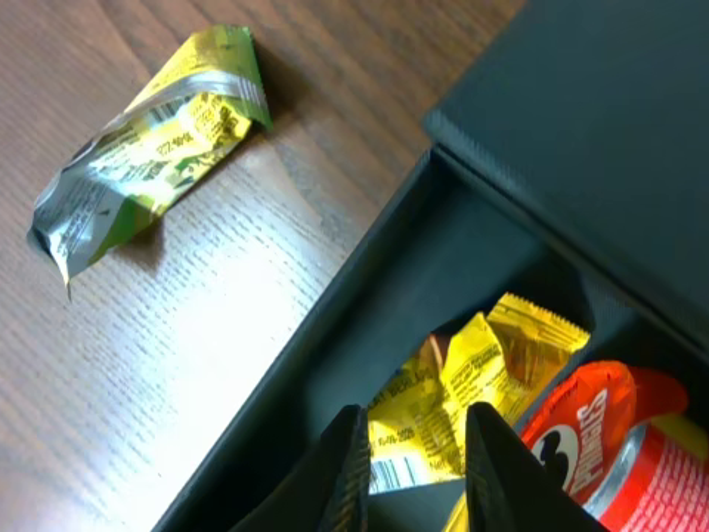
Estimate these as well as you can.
If the photo were cut vertically halfway between the yellow snack packet at (x=511, y=348) and the green packet at (x=167, y=139), would the green packet at (x=167, y=139) be on the left or right piece?
A) left
B) right
A) left
After rotating the image 180 degrees, would the green packet at (x=167, y=139) be shown higher than the yellow snack packet at (x=511, y=348)?
A) yes
B) no
B) no
Scanning this image right to left, as in Arabic, would you reach the yellow snack packet at (x=511, y=348) before or after the centre?
A) after
B) before
B) before
